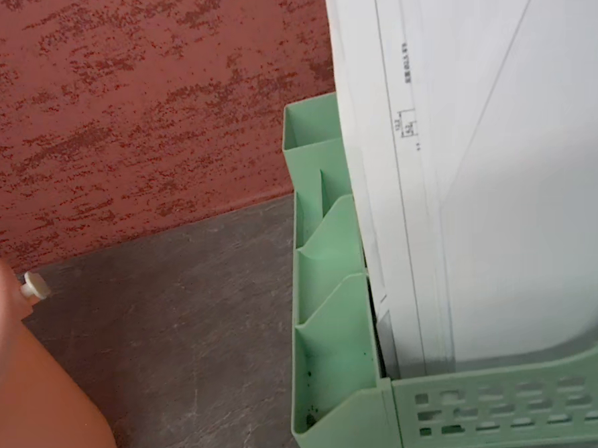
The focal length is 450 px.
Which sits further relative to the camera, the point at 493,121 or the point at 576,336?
the point at 576,336

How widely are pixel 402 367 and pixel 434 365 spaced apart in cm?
2.0

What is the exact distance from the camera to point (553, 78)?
0.203 metres

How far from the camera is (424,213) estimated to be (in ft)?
0.795

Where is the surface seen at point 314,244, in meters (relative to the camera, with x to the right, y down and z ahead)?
(0.012, 0.018, 0.401)

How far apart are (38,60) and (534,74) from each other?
435 millimetres

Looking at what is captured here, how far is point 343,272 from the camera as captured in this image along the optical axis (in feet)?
1.319

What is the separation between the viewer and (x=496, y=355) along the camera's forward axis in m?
0.271

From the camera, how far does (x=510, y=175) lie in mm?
224

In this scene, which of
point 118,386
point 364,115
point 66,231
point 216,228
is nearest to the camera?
point 364,115

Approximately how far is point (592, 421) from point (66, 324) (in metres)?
0.478

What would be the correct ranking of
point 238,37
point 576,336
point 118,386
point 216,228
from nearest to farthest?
point 576,336
point 118,386
point 238,37
point 216,228

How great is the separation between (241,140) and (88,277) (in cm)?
23.8

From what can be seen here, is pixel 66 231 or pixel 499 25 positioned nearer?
pixel 499 25

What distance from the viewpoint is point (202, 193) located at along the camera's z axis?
55.8 centimetres

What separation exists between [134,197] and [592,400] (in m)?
0.485

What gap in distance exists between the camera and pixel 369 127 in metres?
0.234

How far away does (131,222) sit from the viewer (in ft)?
1.874

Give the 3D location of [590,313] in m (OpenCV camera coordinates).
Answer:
(0.158, 0.046, 0.251)

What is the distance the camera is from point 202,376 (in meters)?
0.387

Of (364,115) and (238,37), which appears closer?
(364,115)

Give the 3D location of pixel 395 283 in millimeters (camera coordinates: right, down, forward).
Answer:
(56, 34, 267)

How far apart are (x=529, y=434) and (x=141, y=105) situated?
0.441 metres
